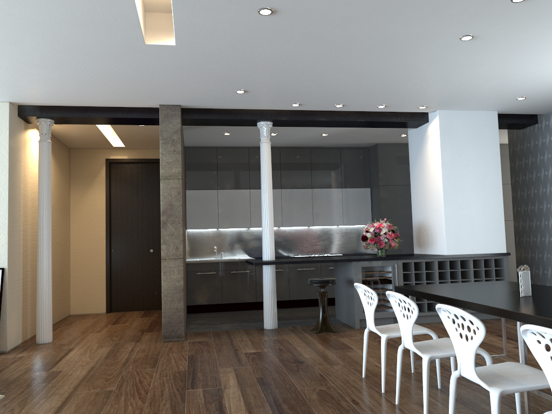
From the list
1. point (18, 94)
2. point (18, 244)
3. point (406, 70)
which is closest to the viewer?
point (406, 70)

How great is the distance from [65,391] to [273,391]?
5.74ft

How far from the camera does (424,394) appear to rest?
10.0 feet

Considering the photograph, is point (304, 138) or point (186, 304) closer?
point (186, 304)

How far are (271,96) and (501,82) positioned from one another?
9.02 ft

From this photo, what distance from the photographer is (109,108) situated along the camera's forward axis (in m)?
6.31

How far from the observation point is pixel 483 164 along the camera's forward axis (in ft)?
22.6

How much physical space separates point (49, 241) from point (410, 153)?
548 centimetres

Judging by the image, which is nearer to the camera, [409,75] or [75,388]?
[75,388]

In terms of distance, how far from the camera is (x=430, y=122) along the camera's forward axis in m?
7.03

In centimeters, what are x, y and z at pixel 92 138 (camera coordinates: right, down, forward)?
(-306, -114, 799)

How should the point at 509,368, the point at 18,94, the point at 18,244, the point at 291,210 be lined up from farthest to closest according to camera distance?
the point at 291,210 → the point at 18,244 → the point at 18,94 → the point at 509,368

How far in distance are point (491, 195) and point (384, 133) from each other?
2156mm

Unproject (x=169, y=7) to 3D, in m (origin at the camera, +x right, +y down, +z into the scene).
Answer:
(-0.95, -1.77, 4.25)

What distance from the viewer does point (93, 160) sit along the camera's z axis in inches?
345

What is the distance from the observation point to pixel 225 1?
3574mm

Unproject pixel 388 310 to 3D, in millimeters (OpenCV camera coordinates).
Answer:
(1529, 1404, 6517)

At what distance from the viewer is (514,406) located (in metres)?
3.34

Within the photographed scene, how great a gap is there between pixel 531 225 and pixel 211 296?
5.38 metres

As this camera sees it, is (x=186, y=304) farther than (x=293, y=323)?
Yes

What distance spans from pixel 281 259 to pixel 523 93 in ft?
12.8

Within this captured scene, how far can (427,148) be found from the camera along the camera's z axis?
714cm

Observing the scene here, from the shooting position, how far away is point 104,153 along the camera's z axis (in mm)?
8806
